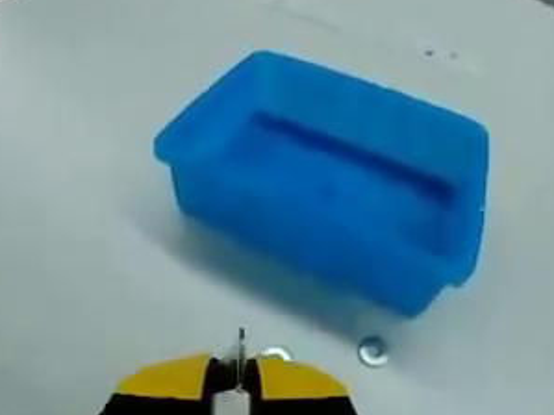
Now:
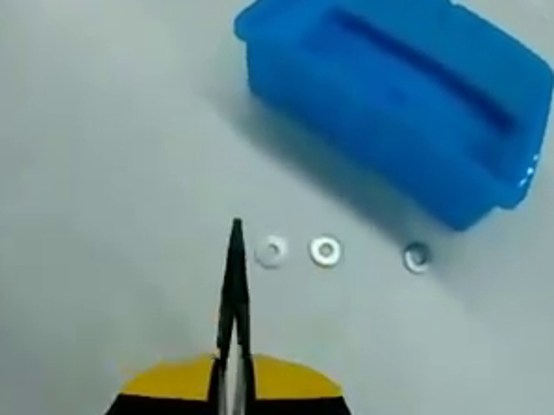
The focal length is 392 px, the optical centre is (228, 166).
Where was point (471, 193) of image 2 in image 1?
[418, 277]
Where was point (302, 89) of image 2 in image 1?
[229, 205]
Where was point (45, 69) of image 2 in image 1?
out of view
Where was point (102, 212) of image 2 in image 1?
[45, 346]
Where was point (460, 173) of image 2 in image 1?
[400, 262]
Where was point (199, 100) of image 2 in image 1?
[130, 226]
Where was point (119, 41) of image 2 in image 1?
[49, 169]
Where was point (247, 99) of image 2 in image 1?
[178, 219]
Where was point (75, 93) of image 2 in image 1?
[9, 225]
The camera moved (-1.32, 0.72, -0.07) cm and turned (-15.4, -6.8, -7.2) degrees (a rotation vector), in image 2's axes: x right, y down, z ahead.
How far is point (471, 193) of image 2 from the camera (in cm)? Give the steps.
In image 1: (418, 277)
Lens distortion: too large to triangulate
Depth ≈ 15.5 cm
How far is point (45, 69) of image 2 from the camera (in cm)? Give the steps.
In image 1: out of view, so can't triangulate
Depth ≈ 25.5 cm
